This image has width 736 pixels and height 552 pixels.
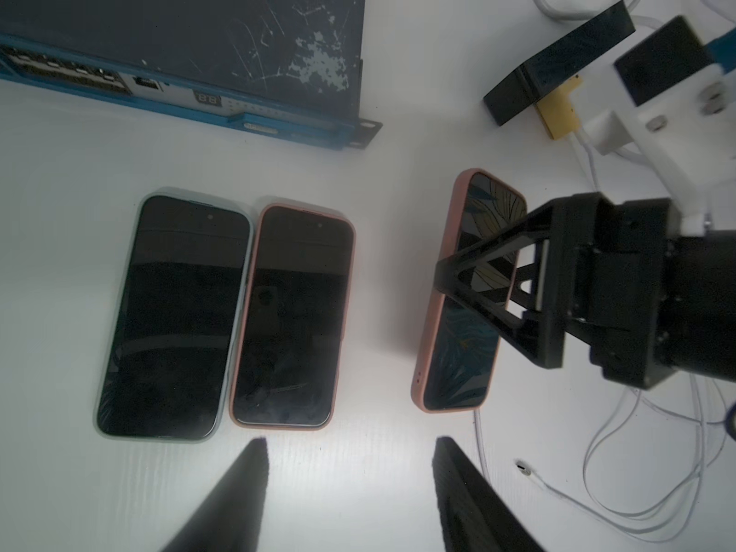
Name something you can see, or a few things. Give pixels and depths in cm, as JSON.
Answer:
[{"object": "bench", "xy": [29, 191], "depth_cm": 18.1}, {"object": "pink-cased phone", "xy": [468, 364], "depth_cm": 20.9}]

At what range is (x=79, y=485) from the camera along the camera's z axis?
0.588 ft

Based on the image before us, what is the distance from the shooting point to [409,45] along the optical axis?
0.283 m

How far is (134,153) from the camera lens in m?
0.203

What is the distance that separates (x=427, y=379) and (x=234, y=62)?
0.220m

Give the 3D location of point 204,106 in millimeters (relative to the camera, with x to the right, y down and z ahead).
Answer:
(-113, -110, 206)

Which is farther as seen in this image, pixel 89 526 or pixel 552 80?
pixel 552 80

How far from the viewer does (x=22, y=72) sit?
176mm

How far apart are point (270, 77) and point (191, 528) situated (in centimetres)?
21.6

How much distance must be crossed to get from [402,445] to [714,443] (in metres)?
0.391

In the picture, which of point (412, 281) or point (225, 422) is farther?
point (412, 281)

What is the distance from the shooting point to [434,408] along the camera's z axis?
0.647ft

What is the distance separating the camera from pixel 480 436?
277 mm

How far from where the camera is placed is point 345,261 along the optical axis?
24.0 centimetres

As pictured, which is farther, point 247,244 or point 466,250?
point 247,244

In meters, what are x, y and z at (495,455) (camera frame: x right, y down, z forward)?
(0.111, 0.148, 0.281)

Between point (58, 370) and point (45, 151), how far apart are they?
0.132 meters

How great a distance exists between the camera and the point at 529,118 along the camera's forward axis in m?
0.324
